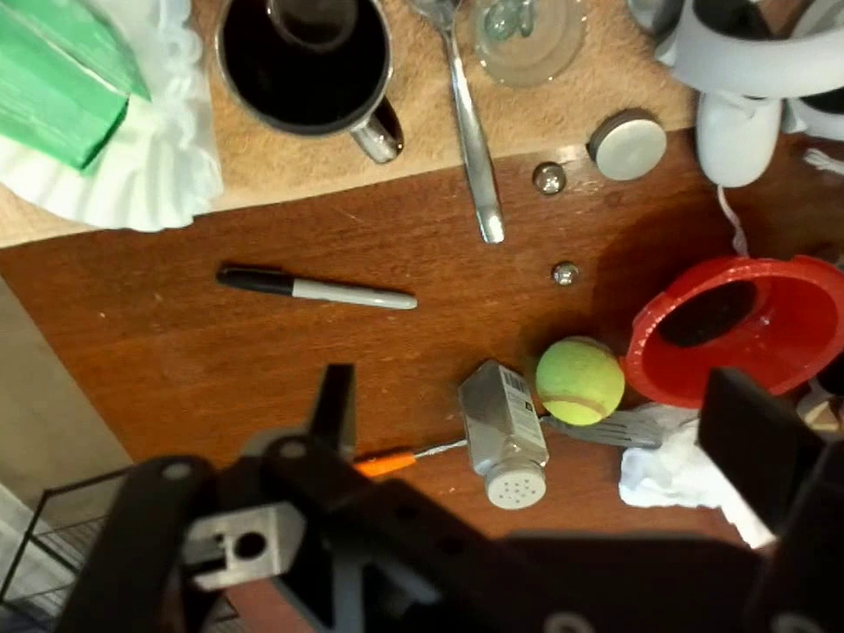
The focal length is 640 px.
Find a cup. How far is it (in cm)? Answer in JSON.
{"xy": [303, 60], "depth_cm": 33.7}
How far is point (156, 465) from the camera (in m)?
0.11
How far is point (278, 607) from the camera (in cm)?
72.0
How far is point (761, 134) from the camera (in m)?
0.36
